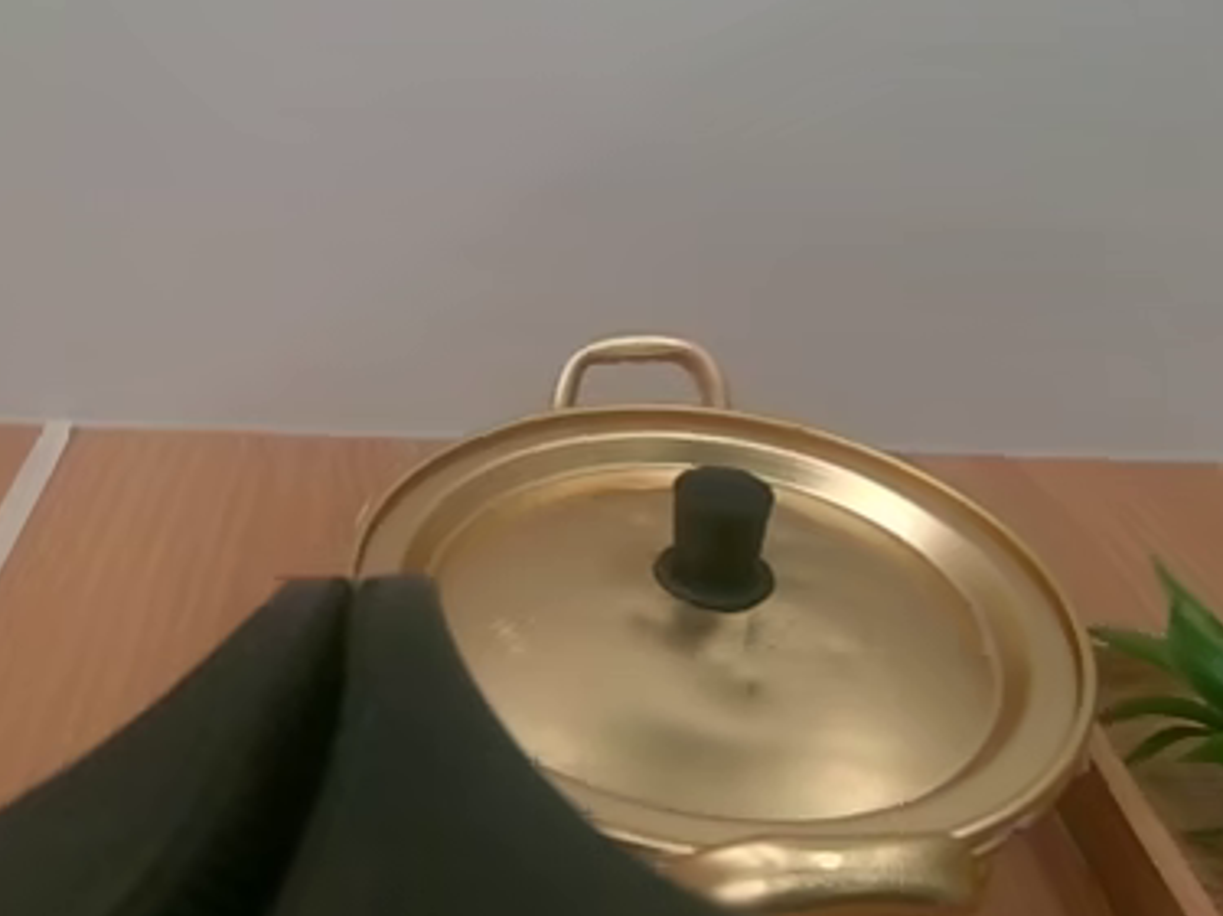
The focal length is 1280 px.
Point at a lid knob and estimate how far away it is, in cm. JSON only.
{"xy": [719, 572], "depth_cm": 28.8}
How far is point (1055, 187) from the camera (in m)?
0.472
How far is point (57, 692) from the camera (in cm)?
35.8
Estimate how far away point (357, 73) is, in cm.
44.7
